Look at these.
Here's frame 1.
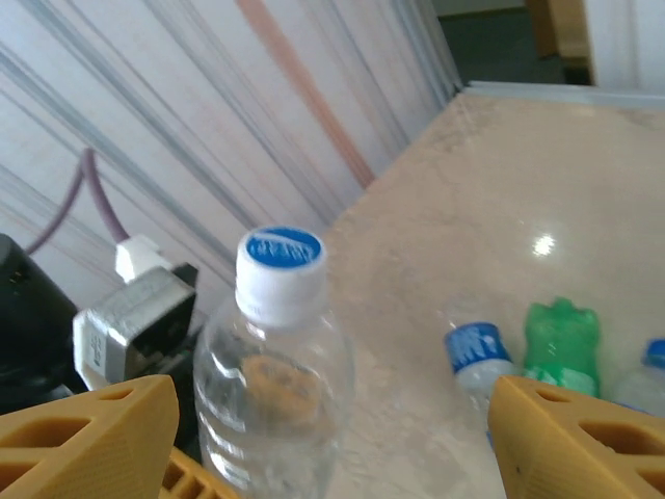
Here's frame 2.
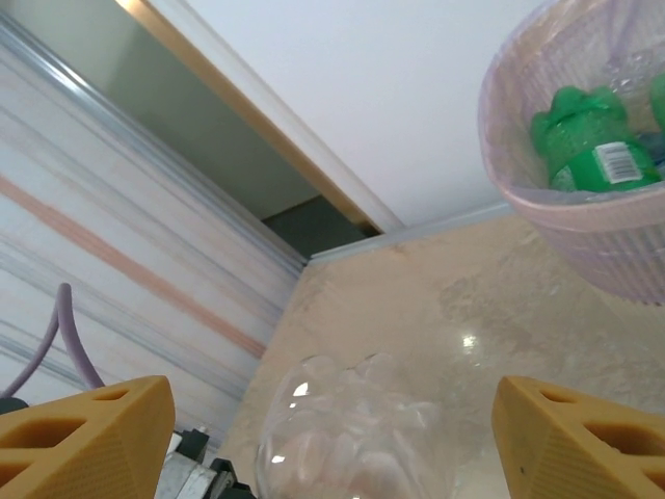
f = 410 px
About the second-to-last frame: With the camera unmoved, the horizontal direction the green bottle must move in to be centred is left.
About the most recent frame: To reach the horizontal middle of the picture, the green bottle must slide left.
